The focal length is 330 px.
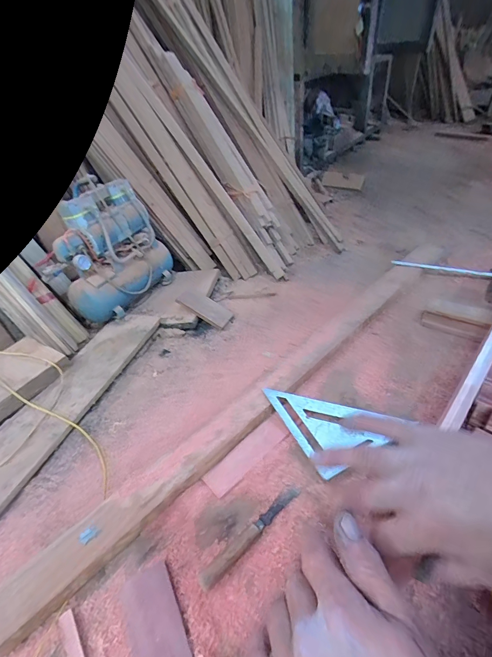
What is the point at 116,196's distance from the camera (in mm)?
1276

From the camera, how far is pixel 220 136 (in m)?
1.53

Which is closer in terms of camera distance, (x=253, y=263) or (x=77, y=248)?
(x=77, y=248)

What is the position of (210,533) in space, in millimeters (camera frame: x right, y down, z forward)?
(-77, 448, 714)

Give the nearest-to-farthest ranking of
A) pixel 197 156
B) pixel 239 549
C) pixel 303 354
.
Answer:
pixel 239 549 → pixel 303 354 → pixel 197 156

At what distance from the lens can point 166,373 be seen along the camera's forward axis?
1128 mm

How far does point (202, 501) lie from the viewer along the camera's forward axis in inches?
30.06

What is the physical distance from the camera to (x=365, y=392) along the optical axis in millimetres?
948

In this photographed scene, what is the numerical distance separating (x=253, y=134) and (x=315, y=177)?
0.91 m

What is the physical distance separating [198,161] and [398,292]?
1033 mm

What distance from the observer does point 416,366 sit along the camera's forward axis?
101.7cm

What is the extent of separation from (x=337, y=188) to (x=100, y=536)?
2415 millimetres

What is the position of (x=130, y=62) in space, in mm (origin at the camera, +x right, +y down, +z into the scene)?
(-523, -1200, 1471)

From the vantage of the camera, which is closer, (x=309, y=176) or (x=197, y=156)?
(x=197, y=156)

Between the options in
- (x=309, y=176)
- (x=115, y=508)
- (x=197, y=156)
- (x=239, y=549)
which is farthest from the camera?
(x=309, y=176)

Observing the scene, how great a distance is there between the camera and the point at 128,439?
92.9 cm

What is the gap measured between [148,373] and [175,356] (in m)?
0.11

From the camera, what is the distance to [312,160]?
2485mm

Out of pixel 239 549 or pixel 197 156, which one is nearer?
pixel 239 549

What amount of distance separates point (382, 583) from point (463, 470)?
93 millimetres

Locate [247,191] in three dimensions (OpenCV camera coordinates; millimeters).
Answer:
(9, -634, 1510)

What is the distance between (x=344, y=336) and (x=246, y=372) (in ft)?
1.19

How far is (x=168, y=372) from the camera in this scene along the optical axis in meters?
1.13
